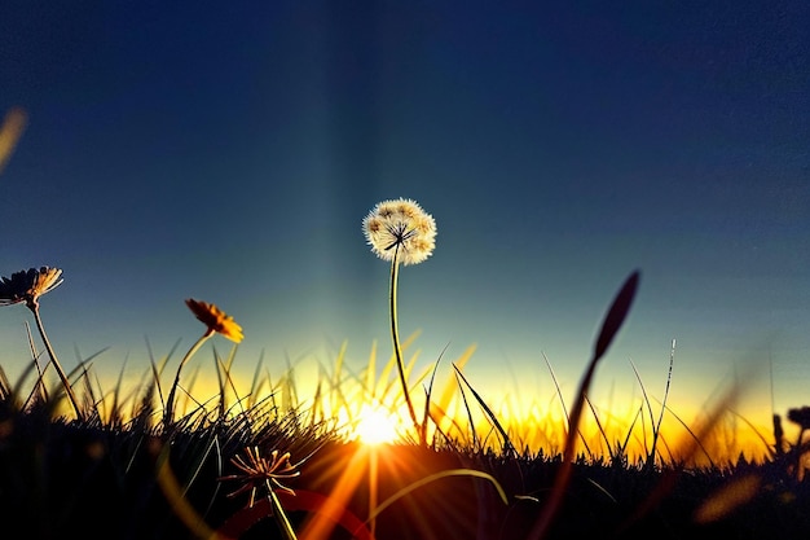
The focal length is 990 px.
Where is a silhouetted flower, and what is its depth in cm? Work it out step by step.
Position in the image: (262, 473)
Endpoints: (220, 478), (296, 466)
Apparent size = √((296 − 220)² + (478 − 466)²) = 77 px
True size ≈ 4.0 cm
Depth = focal length × true size ÷ apparent size = 990 × 4.0 ÷ 77 = 51.4 cm
